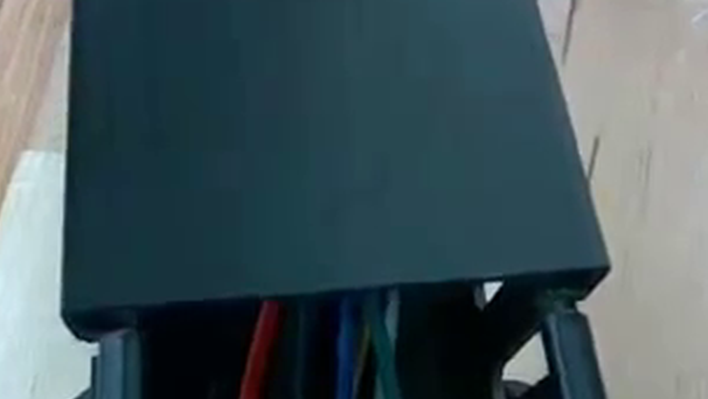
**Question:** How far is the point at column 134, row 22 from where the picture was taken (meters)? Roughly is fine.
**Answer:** 0.09 m

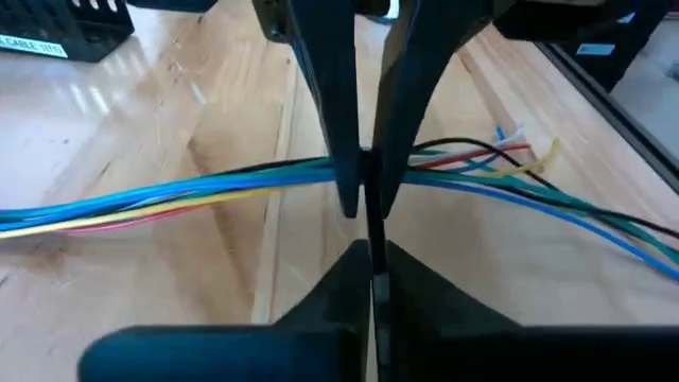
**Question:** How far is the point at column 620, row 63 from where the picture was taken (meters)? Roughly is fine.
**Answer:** 0.45 m

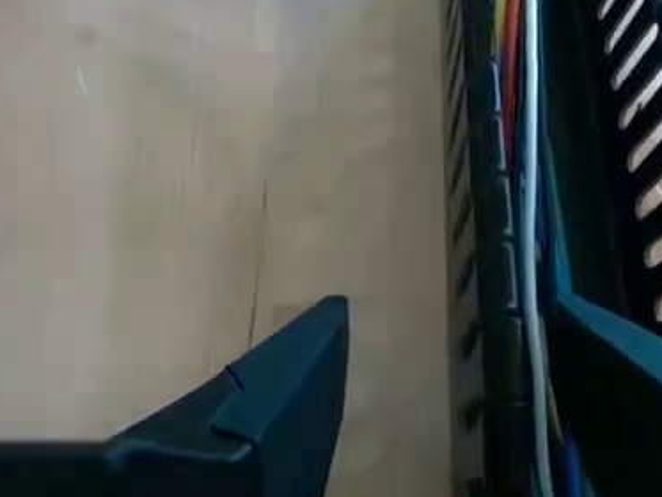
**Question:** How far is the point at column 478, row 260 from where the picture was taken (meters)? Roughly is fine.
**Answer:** 0.11 m

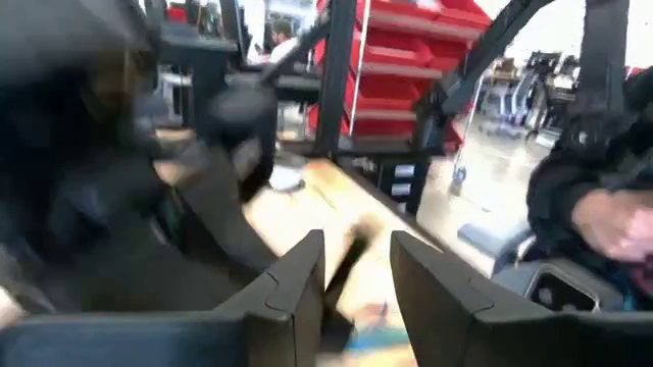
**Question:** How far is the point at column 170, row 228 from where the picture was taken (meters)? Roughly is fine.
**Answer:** 0.13 m

